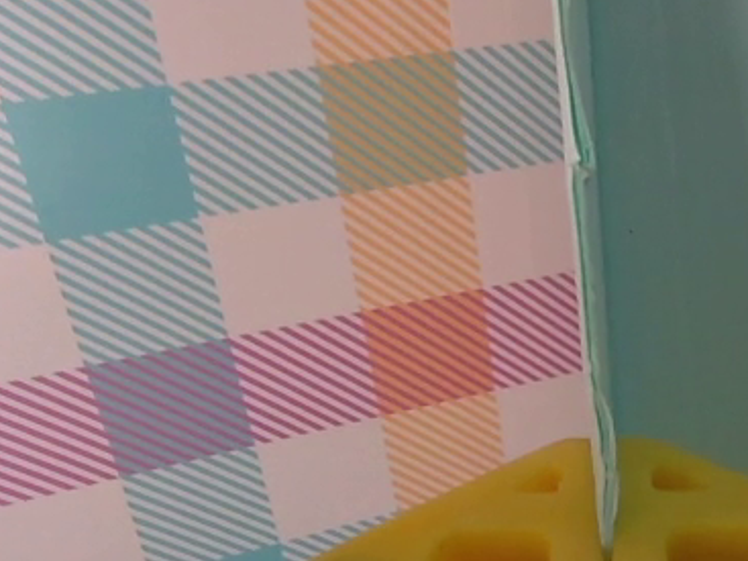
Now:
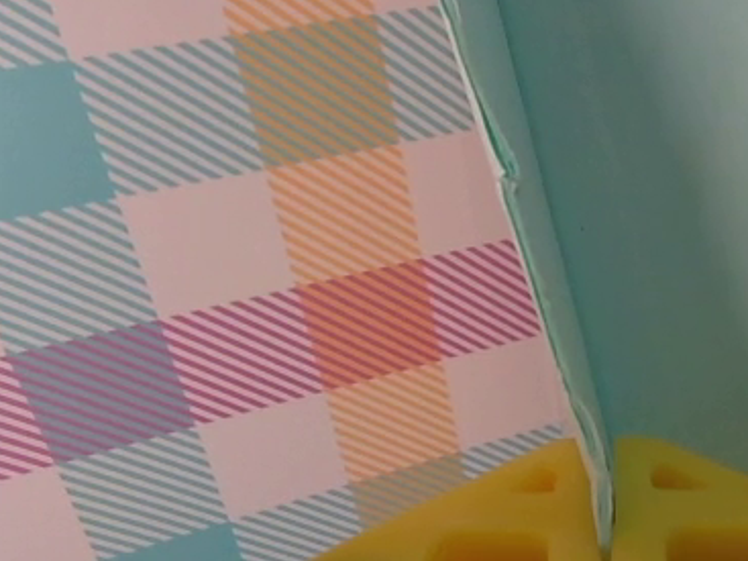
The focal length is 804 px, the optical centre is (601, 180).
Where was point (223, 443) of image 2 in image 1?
[279, 464]
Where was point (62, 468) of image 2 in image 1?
[125, 481]
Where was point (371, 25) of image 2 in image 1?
[449, 61]
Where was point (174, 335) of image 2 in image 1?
[241, 354]
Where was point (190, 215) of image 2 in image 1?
[266, 237]
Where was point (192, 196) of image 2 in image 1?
[270, 219]
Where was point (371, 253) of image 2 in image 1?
[434, 282]
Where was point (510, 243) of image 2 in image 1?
[568, 270]
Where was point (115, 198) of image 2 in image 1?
[197, 218]
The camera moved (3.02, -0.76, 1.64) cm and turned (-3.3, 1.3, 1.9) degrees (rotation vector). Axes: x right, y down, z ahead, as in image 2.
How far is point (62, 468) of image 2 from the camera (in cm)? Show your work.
Match in image 1: (125, 481)
Lens distortion: too large to triangulate
Depth ~ 53.7 cm
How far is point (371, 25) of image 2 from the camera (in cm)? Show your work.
Match in image 1: (449, 61)
Lens distortion: small
With the camera's turn undone = (449, 61) rotated by (3.3, -1.3, -1.9) degrees = (424, 18)
Disparity in x = 424 - 371 = 53 px
Pixels from centre = 424 - 601 = -177 px
Depth = (focal length * move right - pixels from centre * move ahead) / disparity = (804 * 3.02 - (-177) * 1.64) / 53 = (2428.08 - (-290.28)) / 53 = 2718.36 / 53 = 51.3 cm
